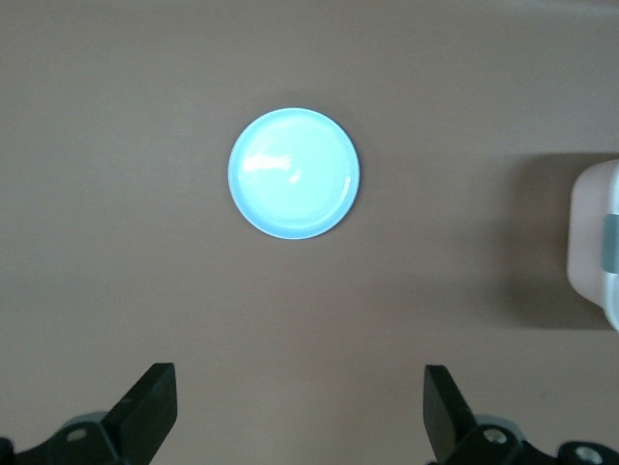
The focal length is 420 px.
What's the depth to the table seen at (301, 400)?
Answer:
Maybe 65.1 cm.
camera to the point at (433, 9) distance pls
Answer:
The point at (433, 9) sits about 57.8 cm away.
How far back from the lens is the point at (532, 324)?
Answer:
61.3 cm, roughly.
How far apart, point to point, are the table seen at (301, 400) and the point at (532, 324)?
Answer:
Approximately 36.8 cm.
Camera distance of the point at (419, 145)?
Answer:
Around 59.9 cm.
